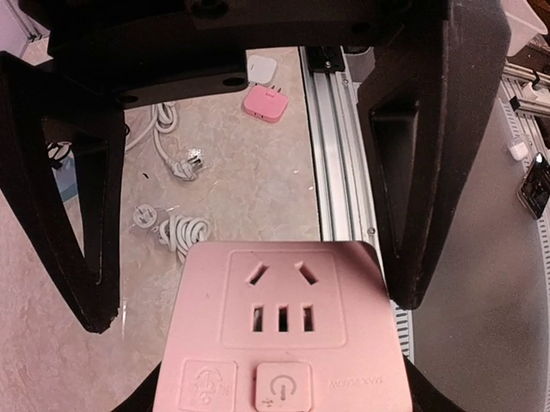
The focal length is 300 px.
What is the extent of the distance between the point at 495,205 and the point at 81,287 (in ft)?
1.981

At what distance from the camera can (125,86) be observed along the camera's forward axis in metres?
0.081

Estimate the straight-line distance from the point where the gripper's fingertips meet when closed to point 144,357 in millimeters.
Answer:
371

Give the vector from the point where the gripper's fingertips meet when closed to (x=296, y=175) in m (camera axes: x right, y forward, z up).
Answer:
(0.029, 0.365, 0.098)

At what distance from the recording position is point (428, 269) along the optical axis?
65mm

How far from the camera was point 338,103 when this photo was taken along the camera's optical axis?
0.503 metres

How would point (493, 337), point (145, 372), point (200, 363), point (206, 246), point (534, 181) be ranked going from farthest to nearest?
1. point (534, 181)
2. point (493, 337)
3. point (145, 372)
4. point (206, 246)
5. point (200, 363)

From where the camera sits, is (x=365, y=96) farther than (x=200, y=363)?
Yes

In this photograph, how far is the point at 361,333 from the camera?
0.216 feet

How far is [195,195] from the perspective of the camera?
1.450 feet

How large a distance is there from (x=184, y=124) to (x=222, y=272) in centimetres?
44.8

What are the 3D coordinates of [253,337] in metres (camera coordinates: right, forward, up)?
(-0.005, 0.066, -0.030)

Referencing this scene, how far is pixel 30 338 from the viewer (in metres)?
0.356

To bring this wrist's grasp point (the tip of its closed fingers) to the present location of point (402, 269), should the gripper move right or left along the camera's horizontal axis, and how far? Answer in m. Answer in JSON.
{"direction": "right", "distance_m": 0.031}

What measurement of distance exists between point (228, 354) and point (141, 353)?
0.398m

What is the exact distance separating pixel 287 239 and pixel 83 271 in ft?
1.216

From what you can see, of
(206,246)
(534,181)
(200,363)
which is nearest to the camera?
(200,363)

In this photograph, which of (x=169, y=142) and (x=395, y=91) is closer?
(x=395, y=91)

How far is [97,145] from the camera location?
0.086 metres

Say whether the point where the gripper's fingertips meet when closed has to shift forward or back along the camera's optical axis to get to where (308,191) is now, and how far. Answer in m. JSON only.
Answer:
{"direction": "forward", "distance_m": 0.358}

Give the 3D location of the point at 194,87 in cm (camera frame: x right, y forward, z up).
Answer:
(-2.7, 9.3, 3.9)

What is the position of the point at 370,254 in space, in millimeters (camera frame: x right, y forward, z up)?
(28, 86, -14)

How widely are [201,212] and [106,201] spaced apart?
1.157 feet

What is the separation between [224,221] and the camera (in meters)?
0.433

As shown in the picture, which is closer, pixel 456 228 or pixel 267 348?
pixel 267 348

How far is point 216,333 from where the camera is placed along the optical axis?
6.7 cm

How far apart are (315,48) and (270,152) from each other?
0.246m
